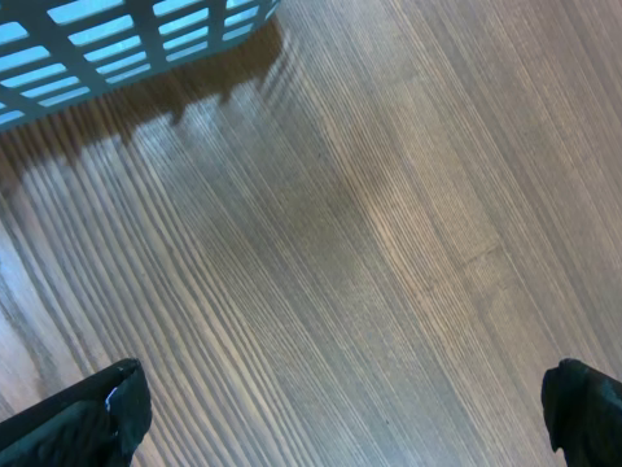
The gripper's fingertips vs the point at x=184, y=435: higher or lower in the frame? higher
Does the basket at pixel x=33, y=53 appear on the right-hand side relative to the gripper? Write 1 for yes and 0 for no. 0
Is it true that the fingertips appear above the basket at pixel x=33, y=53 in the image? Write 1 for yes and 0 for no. 0
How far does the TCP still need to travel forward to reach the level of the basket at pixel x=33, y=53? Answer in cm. 11.8 cm
